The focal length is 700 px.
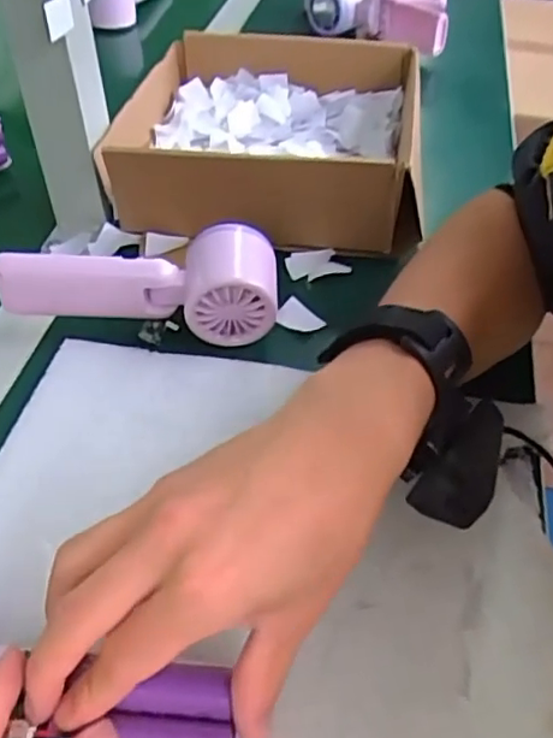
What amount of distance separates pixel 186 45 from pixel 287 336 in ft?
0.966

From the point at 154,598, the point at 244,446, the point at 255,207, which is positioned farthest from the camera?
the point at 255,207

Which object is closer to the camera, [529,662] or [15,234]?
[529,662]

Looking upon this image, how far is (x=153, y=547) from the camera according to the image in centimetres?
23.5

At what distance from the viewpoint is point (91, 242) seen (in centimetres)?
50.0

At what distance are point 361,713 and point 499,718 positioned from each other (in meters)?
0.052

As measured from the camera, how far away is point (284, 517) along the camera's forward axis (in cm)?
23.8

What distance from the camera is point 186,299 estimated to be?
40.8cm

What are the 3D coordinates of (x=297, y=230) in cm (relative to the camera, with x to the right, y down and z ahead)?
(1.4, -9.7, 48.6)

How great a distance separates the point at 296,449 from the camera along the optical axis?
0.254m

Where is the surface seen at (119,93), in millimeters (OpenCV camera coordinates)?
(-198, -348, 870)

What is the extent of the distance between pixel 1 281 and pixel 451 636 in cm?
30.4

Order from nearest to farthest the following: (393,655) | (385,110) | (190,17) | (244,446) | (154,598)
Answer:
1. (154,598)
2. (244,446)
3. (393,655)
4. (385,110)
5. (190,17)

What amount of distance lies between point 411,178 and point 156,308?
0.184m

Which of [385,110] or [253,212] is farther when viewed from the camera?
[385,110]

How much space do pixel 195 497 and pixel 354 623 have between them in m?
0.108

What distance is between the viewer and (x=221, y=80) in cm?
59.7

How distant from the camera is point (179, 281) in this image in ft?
1.357

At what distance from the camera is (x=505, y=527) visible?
330 millimetres

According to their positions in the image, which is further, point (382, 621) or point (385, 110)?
point (385, 110)

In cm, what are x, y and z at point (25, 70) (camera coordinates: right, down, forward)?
(-15.7, -18.7, 43.0)

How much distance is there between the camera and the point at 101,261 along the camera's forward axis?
0.405 meters

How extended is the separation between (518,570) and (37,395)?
0.263 metres
